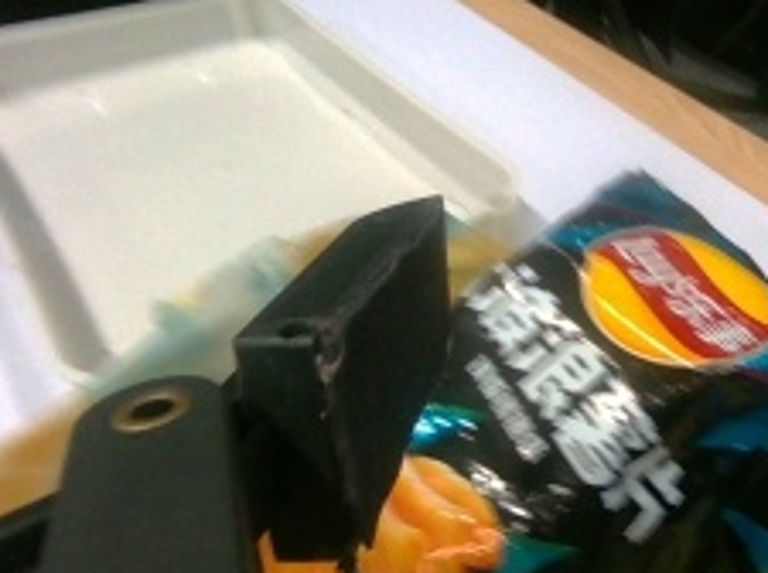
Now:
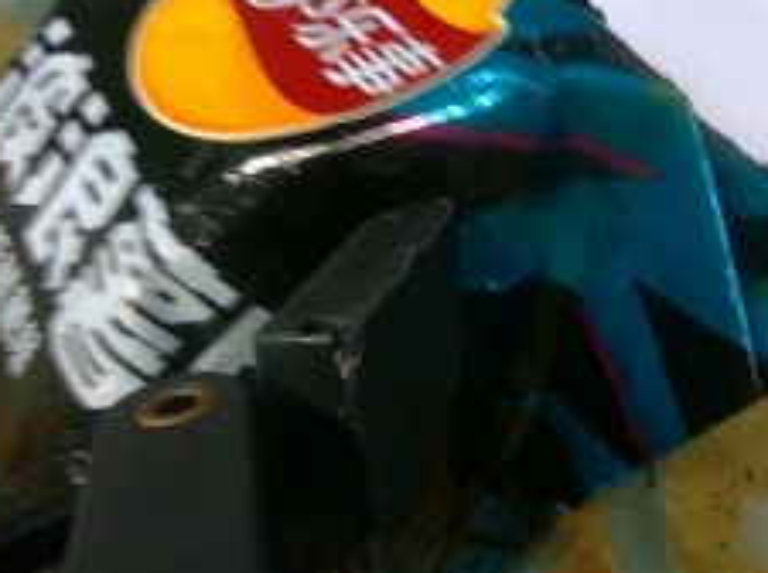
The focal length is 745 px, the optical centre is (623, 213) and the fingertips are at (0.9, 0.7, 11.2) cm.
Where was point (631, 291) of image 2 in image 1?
out of view
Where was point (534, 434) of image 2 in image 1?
[721, 535]
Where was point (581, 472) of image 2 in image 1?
[755, 559]
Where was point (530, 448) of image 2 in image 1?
[718, 543]
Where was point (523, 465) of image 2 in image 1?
[704, 555]
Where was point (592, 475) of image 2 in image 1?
[765, 561]
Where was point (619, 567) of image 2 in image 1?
out of view
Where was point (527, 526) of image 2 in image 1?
out of view
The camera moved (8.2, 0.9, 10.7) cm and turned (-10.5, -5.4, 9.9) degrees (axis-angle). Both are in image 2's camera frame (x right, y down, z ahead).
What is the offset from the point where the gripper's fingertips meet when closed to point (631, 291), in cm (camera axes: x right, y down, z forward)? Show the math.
In image 1: out of view, so can't triangulate
Estimated depth: about 10.5 cm
Right of the camera = (x - centre x) * depth / focal length = (631 - 623) * 10.5 / 745 = 0.1 cm
Down from the camera = (y - centre y) * depth / focal length = (291 - 213) * 10.5 / 745 = 1.1 cm
Offset = (right, down, depth) - fingertips = (0.1, 1.1, 10.5) - (0.9, 0.7, 11.2) = (-0.8, 0.4, -0.7) cm
Would closing now pinch that exact spot? yes
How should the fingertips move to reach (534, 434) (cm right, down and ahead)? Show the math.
In image 1: (721, 535)
Lens distortion: small
Corrected for the turn = (721, 535) rotated by (10.5, 5.4, -9.9) degrees = (826, 362)
Parallax in x = 826 - 534 = 292 px
Pixels from centre = 826 - 623 = 203 px
Depth = (focal length * move right - pixels from centre * move ahead) / parallax = (745 * 8.2 - 203 * 10.7) / 292 = (6109 - 2172.1) / 292 = 3936.9 / 292 = 13.5 cm
Right of the camera = (x - centre x) * depth / focal length = (534 - 623) * 13.5 / 745 = -1.6 cm
Down from the camera = (y - centre y) * depth / focal length = (434 - 213) * 13.5 / 745 = 4.0 cm
Offset = (right, down, depth) - fingertips = (-1.6, 4.0, 13.5) - (0.9, 0.7, 11.2) = (-2.5, 3.3, 2.3) cm
Would closing now pinch that exact spot? no
